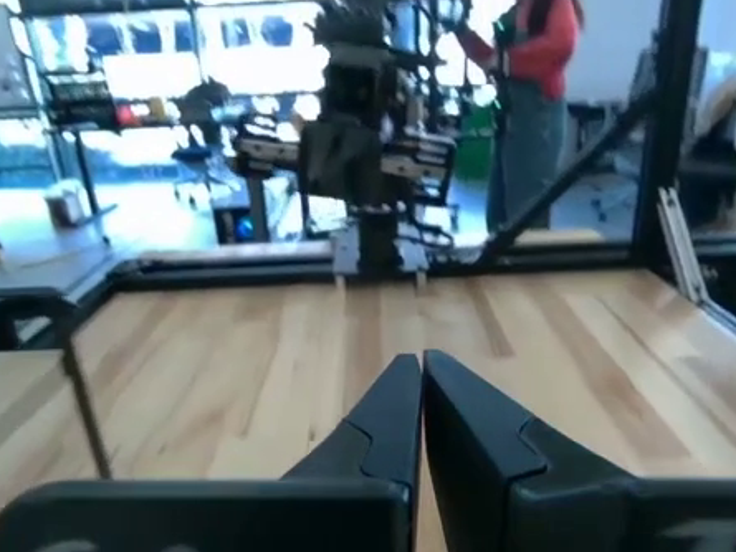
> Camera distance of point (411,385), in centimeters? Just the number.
8.6
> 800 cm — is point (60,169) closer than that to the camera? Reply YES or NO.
YES
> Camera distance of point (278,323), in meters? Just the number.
0.623
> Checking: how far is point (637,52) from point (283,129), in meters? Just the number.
3.938
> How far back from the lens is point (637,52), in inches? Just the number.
142.3
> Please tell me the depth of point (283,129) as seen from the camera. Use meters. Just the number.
0.456
